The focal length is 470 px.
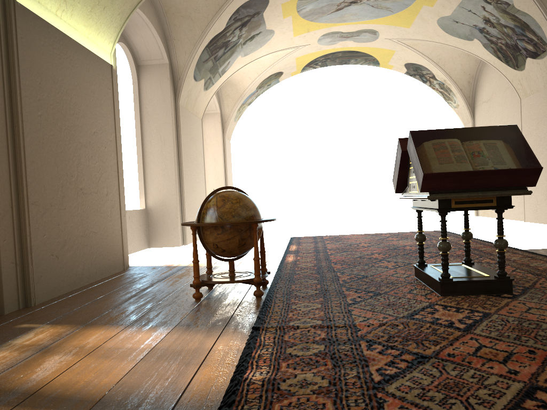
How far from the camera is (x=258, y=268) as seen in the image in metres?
5.96

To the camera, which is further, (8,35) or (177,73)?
(177,73)

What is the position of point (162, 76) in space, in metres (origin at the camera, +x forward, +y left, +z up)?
(13.46, 3.15, 3.92)

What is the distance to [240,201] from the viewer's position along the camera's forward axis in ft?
20.0

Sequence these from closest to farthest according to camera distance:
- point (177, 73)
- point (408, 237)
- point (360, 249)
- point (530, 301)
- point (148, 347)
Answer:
1. point (148, 347)
2. point (530, 301)
3. point (360, 249)
4. point (408, 237)
5. point (177, 73)

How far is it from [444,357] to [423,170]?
2.34 meters

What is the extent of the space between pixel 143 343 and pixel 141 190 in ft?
32.1

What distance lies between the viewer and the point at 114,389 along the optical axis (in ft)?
10.5

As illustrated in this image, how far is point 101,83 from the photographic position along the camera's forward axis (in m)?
8.64

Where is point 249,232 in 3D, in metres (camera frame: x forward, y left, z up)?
(6.06, 0.30, -0.23)

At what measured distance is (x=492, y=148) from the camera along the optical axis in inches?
209

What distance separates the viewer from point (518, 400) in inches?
106

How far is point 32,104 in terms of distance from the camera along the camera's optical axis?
6408 mm

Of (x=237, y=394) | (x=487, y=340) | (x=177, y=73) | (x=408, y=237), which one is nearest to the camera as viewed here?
(x=237, y=394)

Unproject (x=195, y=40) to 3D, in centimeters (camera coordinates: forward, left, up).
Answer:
(1320, 217, 484)

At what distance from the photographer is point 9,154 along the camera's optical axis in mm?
5978

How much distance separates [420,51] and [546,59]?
6228 millimetres

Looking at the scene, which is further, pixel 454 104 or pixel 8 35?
pixel 454 104

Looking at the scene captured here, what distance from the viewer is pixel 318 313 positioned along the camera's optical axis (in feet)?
16.2

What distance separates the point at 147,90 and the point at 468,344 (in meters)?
11.9

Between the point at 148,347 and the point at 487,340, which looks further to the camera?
the point at 148,347

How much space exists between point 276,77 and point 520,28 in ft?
35.5

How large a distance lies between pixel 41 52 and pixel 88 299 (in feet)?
11.6
